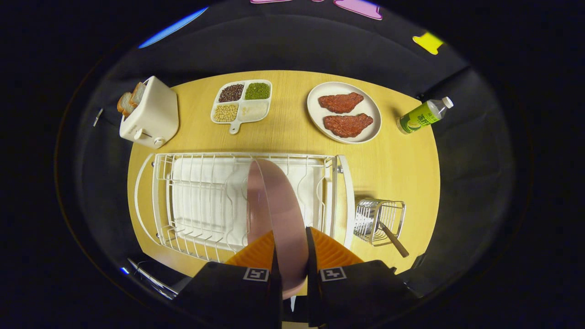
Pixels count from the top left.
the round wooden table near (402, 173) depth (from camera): 34.9 cm
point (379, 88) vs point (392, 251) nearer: point (392, 251)
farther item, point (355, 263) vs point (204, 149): point (204, 149)
